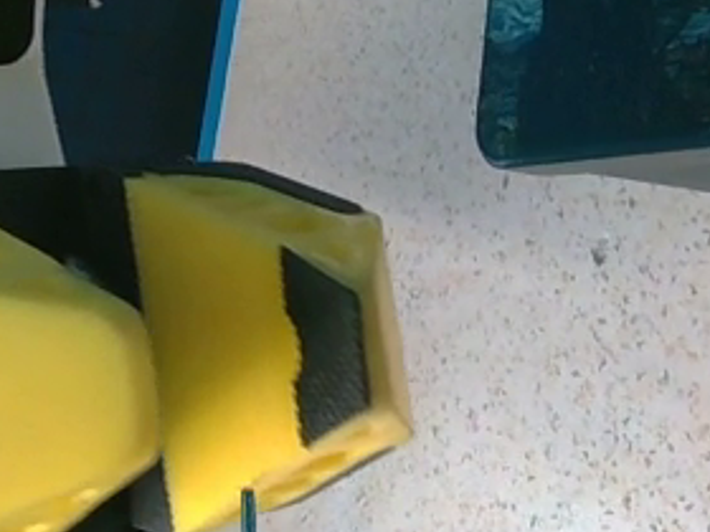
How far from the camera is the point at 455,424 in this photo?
39.9 cm

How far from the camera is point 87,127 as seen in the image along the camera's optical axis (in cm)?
78.2

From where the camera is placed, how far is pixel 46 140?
6.85 inches

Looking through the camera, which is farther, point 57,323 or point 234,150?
point 234,150

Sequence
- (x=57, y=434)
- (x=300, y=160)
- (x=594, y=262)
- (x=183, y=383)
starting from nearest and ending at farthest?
(x=57, y=434), (x=183, y=383), (x=594, y=262), (x=300, y=160)

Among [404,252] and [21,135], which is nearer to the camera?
[21,135]

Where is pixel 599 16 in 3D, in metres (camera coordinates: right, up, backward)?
(0.053, 0.055, -0.224)

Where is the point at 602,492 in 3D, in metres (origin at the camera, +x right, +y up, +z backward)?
(0.076, -0.070, -0.318)

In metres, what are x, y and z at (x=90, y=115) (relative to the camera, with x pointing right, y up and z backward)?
(-0.214, 0.121, -0.781)

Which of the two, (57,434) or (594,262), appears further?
(594,262)

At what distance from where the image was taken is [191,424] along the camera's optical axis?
5.60 inches

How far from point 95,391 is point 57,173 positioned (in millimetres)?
84

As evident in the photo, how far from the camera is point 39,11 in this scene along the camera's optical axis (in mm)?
168

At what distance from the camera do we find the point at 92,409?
0.092m

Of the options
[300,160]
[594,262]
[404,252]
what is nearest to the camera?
[594,262]

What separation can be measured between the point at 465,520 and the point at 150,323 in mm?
261

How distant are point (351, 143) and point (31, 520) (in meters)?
0.431

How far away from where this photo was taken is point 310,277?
0.114 m

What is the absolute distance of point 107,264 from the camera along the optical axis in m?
0.160

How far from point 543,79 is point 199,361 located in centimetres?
13.5

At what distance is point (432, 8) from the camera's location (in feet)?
1.496

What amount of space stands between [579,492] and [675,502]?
0.042 meters

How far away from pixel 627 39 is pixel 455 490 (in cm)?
22.5
